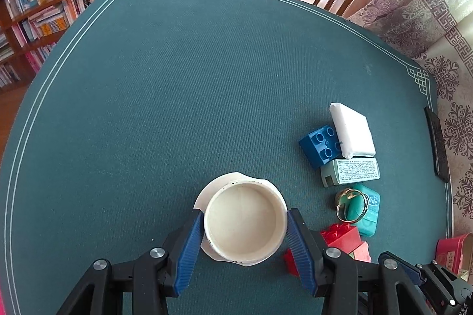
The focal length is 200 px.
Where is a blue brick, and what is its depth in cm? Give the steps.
Position in the image: (320, 146)
Edge pixels: (313, 131), (330, 160)
Apparent size = sqrt((330 - 313)^2 + (160 - 131)^2) = 34 px
Real size: about 3.0 cm
Depth = focal length * real size / apparent size = 200 * 3.0 / 34 = 17.6 cm
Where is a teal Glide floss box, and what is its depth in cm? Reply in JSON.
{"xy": [366, 226], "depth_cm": 16.9}
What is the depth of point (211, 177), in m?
0.16
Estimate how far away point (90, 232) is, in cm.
12.5
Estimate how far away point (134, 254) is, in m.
0.13
